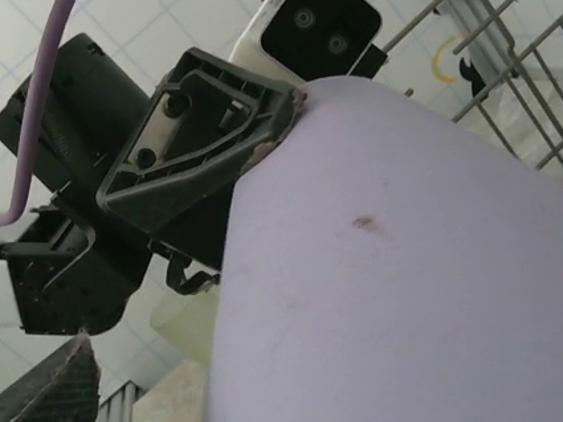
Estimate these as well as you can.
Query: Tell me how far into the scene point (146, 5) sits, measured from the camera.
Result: Depth: 64.9 cm.
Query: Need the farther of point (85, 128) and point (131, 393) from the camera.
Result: Farther: point (131, 393)
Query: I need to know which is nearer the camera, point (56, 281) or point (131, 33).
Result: Point (56, 281) is closer to the camera.
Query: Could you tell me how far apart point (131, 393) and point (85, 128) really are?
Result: It comes to 62.8 cm.
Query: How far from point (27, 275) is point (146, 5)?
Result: 48.2 cm or so.
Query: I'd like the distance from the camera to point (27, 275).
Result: About 27.7 cm.
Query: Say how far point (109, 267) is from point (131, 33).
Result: Estimated: 48.0 cm.
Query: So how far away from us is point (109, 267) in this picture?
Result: The depth is 26.9 cm.
